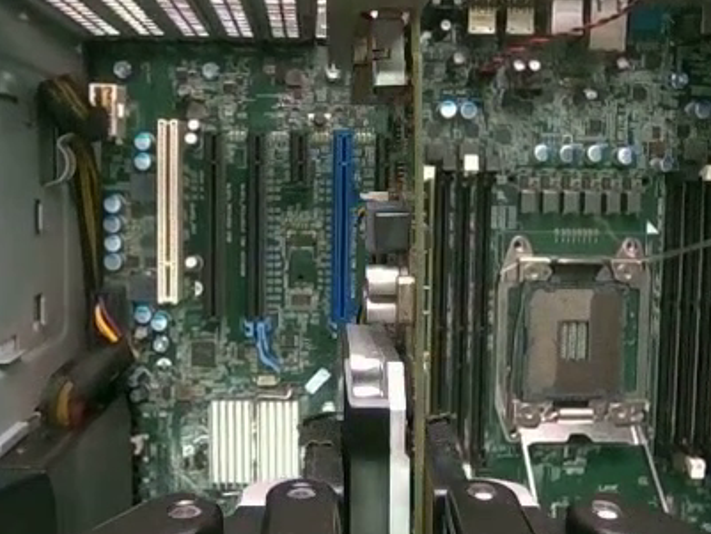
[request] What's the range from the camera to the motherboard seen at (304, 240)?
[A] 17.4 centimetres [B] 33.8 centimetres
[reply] [B] 33.8 centimetres
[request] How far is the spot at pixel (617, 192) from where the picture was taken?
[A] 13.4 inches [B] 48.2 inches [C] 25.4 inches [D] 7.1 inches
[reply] [A] 13.4 inches
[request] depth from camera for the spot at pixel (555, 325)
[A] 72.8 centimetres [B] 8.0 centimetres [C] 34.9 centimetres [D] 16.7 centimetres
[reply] [C] 34.9 centimetres
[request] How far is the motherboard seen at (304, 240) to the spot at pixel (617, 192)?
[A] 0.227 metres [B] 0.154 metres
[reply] [B] 0.154 metres
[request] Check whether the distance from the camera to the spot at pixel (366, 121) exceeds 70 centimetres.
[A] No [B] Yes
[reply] [A] No
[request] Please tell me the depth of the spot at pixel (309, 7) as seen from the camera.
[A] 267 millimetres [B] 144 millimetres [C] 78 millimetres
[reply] [A] 267 millimetres
